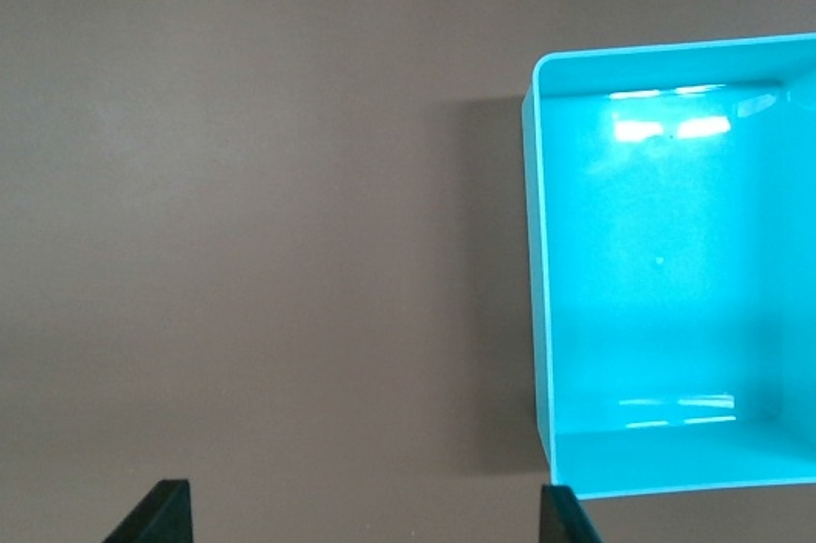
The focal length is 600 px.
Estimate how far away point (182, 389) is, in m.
0.534
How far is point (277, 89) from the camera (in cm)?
50.1
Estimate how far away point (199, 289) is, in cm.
52.3
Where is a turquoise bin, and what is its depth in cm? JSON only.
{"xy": [705, 177], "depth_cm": 50.7}
